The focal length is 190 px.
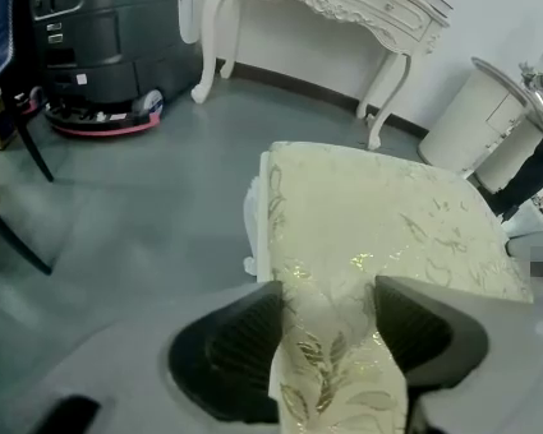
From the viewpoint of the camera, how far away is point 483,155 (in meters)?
0.68

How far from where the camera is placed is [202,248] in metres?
0.53

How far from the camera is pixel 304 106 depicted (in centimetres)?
102.7

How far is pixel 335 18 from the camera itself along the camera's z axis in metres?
0.47

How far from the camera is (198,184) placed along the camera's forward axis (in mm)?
630

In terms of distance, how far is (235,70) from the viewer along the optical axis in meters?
1.05

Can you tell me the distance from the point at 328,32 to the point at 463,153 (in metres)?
1.10

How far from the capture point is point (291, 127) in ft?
2.91

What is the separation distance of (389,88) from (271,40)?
2.705 feet

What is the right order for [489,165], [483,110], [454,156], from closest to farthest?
[483,110]
[454,156]
[489,165]

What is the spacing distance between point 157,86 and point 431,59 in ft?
4.97

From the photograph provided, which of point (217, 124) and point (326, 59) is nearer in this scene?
point (217, 124)

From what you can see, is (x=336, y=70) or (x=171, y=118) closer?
(x=171, y=118)

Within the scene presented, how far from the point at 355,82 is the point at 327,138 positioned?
526 mm

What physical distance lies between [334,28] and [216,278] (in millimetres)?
1305

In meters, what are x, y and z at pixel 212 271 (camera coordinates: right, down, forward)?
(-0.152, 0.139, 0.505)

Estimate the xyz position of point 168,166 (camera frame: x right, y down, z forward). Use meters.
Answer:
(-0.359, -0.161, 0.640)

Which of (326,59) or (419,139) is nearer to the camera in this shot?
(326,59)

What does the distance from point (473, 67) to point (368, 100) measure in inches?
33.21

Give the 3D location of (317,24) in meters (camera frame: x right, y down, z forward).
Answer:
(0.191, -1.062, 0.741)

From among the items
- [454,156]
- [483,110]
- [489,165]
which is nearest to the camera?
[483,110]

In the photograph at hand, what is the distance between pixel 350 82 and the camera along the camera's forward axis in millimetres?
981

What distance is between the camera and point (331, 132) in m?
0.94
